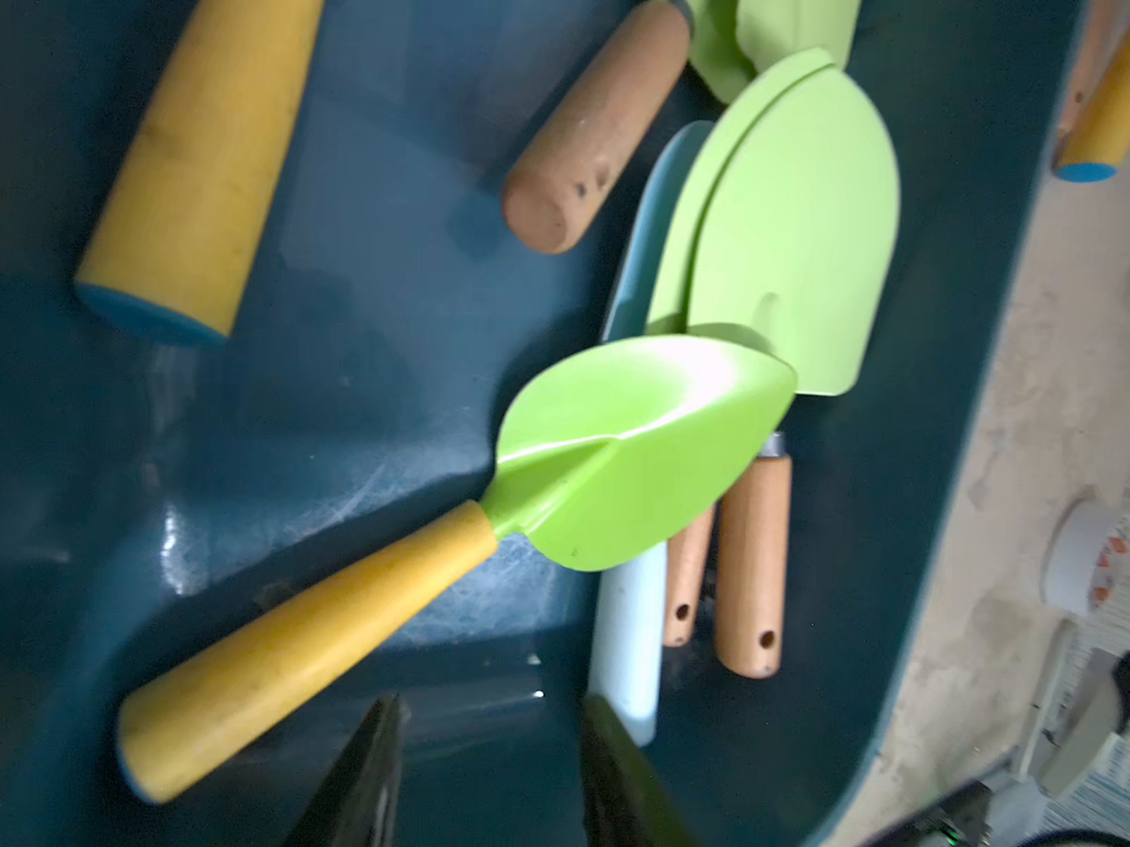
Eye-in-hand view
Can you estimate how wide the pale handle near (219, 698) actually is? 2.4 centimeters
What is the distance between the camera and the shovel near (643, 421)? 15.7 centimeters
